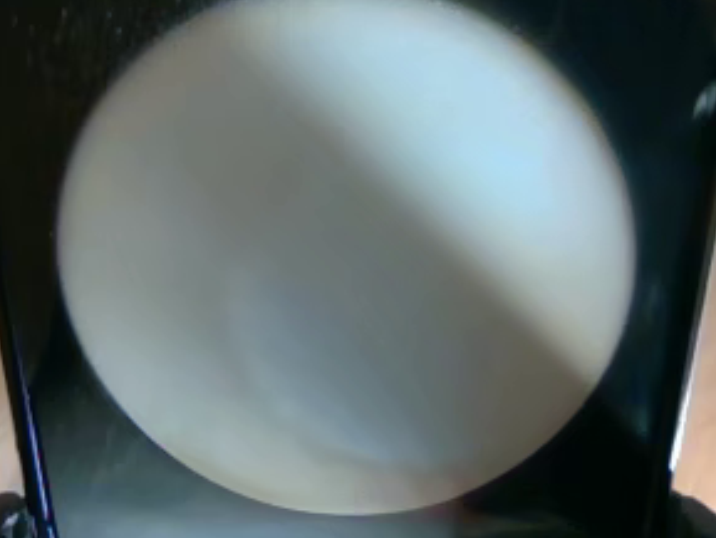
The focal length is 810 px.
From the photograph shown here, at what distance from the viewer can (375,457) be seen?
8.8 centimetres

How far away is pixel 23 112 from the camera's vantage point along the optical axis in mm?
75

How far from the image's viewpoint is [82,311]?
82 millimetres

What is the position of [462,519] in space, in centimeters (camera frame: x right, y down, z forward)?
(1.2, 2.8, 9.1)

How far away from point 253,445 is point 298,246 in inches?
0.91

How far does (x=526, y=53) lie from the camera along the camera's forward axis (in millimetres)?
73

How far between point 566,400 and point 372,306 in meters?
0.023

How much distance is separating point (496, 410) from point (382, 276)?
20 millimetres

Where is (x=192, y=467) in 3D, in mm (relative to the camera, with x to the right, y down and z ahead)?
(-18, 22, 88)

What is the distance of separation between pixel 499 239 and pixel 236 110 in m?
0.028

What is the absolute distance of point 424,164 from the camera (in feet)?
0.252

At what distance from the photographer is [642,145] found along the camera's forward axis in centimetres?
7.6

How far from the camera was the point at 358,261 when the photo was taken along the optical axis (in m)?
0.080

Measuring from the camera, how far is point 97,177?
7.7 centimetres

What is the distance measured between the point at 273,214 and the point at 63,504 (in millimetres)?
42

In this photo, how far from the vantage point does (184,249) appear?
0.079 metres

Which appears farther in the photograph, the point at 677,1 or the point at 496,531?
the point at 496,531

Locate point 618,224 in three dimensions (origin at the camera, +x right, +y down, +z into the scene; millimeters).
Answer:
(25, -4, 79)
